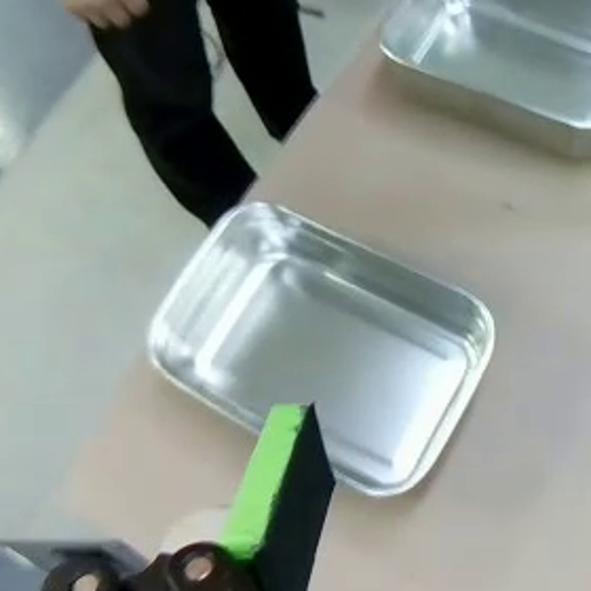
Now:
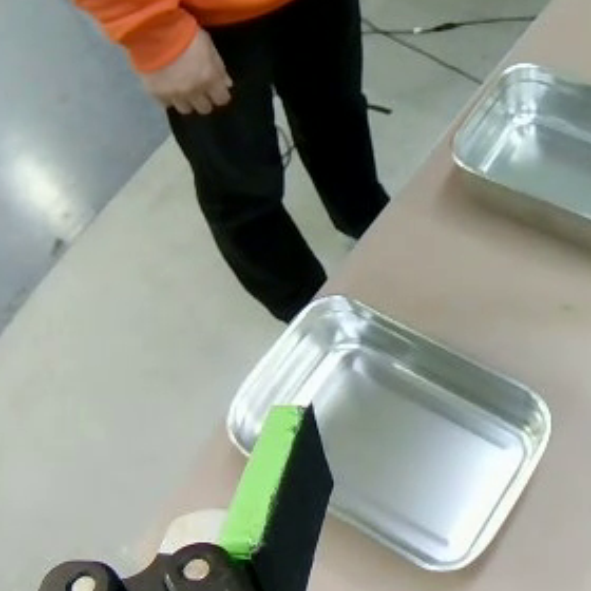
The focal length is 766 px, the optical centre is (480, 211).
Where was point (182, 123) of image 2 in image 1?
[104, 37]
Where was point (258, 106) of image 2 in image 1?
[182, 15]
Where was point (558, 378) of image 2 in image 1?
[499, 281]
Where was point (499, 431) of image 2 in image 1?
[440, 341]
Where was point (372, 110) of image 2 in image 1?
[304, 13]
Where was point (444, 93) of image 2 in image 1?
out of view
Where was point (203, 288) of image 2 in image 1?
[140, 204]
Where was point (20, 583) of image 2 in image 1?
out of view
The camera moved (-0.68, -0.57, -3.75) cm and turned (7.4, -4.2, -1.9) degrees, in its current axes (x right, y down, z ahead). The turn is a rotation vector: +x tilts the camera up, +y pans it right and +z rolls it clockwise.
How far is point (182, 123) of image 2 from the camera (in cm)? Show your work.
Same point in image 1: (104, 37)
Lens distortion: too large to triangulate
Depth ≈ 99.9 cm
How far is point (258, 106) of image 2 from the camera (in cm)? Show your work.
Same point in image 1: (182, 15)
Lens distortion: too large to triangulate
Depth ≈ 102.0 cm
